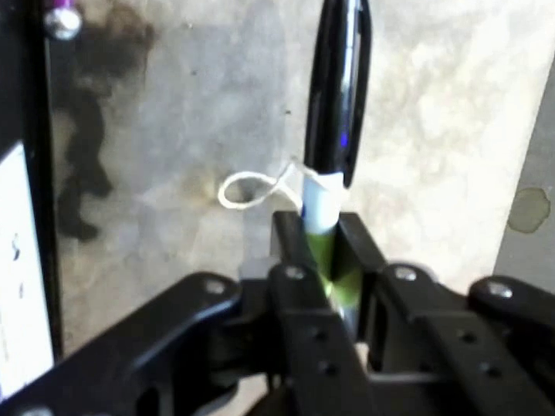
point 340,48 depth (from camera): 15 centimeters
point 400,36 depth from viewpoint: 19 centimeters
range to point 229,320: 12 centimeters
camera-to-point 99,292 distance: 22 centimeters
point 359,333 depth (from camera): 14 centimeters
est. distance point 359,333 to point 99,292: 11 centimeters
